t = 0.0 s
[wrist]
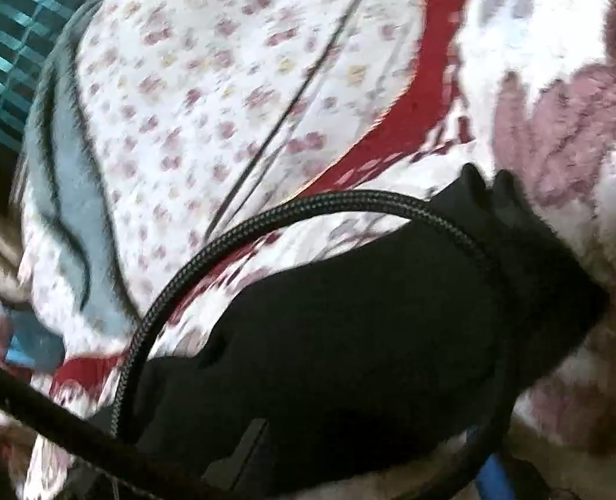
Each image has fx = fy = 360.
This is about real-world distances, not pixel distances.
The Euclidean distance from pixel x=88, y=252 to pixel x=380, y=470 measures 77.8 centimeters.
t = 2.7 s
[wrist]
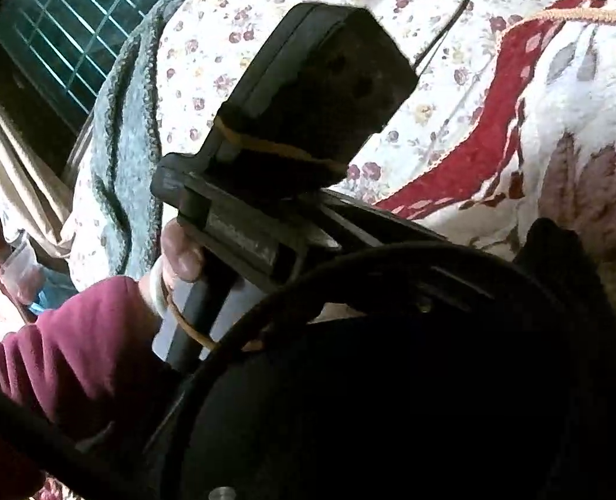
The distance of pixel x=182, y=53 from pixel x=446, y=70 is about 48.0 centimeters.
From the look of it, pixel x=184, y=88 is 60.9 centimeters from the camera.
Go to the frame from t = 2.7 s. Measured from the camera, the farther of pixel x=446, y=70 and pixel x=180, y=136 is pixel x=180, y=136.
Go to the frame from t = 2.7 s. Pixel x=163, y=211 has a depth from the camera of 70.9 centimeters.
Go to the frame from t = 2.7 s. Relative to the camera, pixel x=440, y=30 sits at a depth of 35.3 centimeters.
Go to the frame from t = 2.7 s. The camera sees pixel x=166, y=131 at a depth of 65.8 centimeters.
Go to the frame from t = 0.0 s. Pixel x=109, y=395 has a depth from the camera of 54.1 centimeters.
